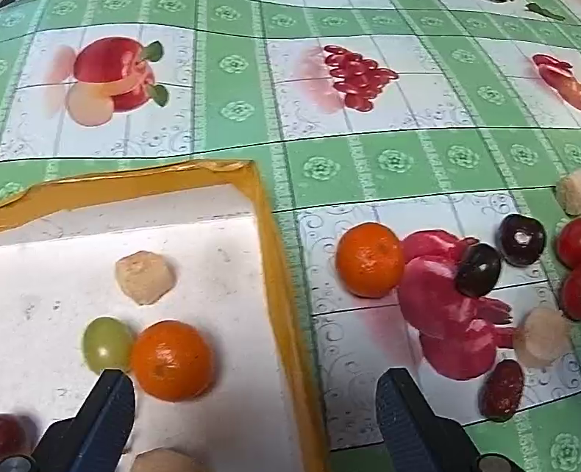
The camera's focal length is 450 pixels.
the surface at <529, 392> distance from the surface at <57, 34> (m):
0.416
the surface at <369, 90>/the surface at <460, 262> closer to camera:
surface at <460, 262>
measured depth of the surface at <57, 34> (m):
0.316
Euclidean distance the surface at <377, 163> to the surface at <105, 244> (m):
0.173
sensor-to-surface at <393, 159> distance (m):
0.286
